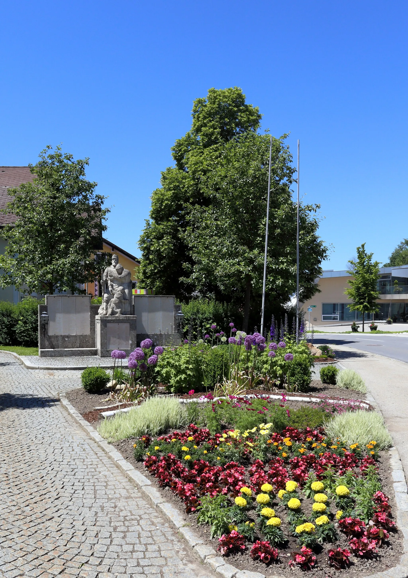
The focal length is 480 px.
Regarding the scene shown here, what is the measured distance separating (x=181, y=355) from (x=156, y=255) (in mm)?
17595

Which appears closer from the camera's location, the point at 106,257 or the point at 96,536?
the point at 96,536

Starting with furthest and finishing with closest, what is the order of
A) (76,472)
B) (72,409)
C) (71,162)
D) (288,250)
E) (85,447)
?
1. (71,162)
2. (288,250)
3. (72,409)
4. (85,447)
5. (76,472)

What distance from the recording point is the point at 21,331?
74.8 ft

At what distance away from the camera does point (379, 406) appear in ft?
31.6

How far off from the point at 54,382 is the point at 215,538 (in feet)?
31.7

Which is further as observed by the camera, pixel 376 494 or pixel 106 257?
pixel 106 257

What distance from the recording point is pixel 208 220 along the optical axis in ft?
77.1

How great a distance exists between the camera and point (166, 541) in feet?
13.8

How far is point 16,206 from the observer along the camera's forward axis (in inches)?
928

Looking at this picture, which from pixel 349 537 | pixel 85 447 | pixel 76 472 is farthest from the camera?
pixel 85 447

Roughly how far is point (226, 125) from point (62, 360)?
17.6 metres

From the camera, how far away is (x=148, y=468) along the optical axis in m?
5.77

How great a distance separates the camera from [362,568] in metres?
3.77

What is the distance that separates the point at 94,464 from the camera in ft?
20.3

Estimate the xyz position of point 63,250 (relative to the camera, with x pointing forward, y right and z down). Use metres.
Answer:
(22.98, -6.72, -1.81)

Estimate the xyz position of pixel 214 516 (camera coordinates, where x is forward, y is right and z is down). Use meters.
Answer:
(4.34, 0.09, 2.04)

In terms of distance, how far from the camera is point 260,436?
6.56 meters

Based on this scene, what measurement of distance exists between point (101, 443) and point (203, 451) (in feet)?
5.85

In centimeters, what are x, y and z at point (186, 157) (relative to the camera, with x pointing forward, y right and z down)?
(2856, -101, -775)

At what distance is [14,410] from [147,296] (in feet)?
31.5

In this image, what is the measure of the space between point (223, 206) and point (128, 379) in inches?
553

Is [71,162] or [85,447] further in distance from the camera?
[71,162]
